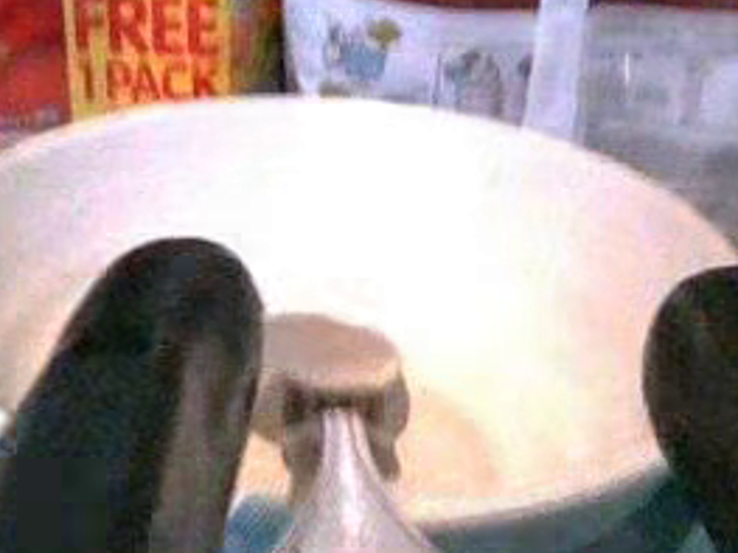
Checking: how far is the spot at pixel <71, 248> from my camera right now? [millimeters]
242 millimeters
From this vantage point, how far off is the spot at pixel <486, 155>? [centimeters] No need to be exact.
28 centimeters
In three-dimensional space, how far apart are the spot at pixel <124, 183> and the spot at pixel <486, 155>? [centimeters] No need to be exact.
9 centimeters
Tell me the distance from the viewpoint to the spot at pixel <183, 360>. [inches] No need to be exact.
3 inches
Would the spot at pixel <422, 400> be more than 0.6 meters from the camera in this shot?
No
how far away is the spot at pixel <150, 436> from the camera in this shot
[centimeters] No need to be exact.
7 centimeters
